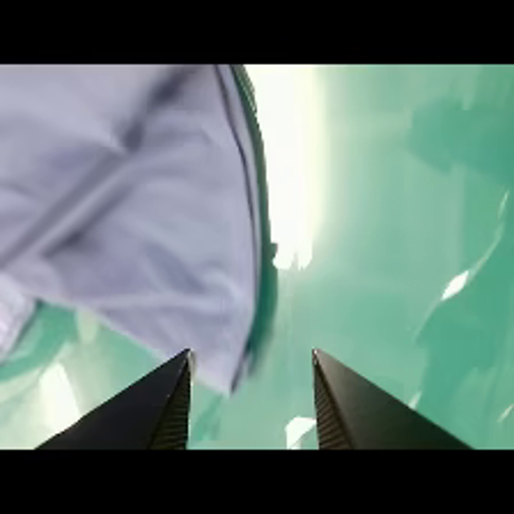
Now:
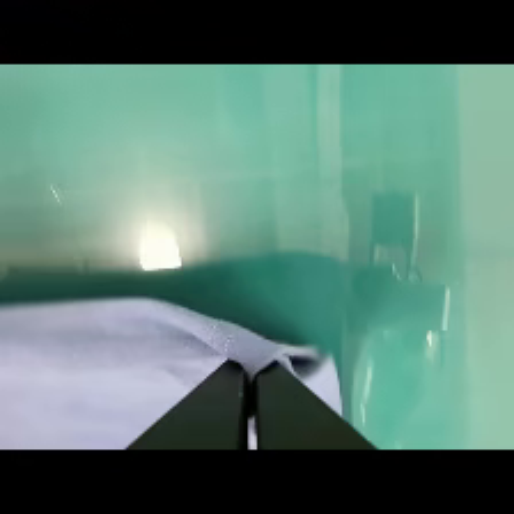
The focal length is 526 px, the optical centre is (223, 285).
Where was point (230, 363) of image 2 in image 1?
on the gripper
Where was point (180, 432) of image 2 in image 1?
on the gripper
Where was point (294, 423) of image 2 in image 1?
on the gripper
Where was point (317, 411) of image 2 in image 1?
on the gripper
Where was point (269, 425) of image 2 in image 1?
on the gripper
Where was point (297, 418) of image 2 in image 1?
on the gripper
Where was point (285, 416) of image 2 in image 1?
on the gripper
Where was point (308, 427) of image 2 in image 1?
on the gripper
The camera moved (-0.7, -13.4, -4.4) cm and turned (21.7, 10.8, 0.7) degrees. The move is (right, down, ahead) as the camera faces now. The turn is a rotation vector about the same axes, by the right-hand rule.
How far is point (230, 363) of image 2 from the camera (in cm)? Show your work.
Same point in image 1: it moves with the camera, so can't triangulate
Estimated depth ≈ 15.4 cm
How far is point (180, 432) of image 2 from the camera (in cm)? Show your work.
Same point in image 1: it moves with the camera, so can't triangulate
Estimated depth ≈ 11.0 cm
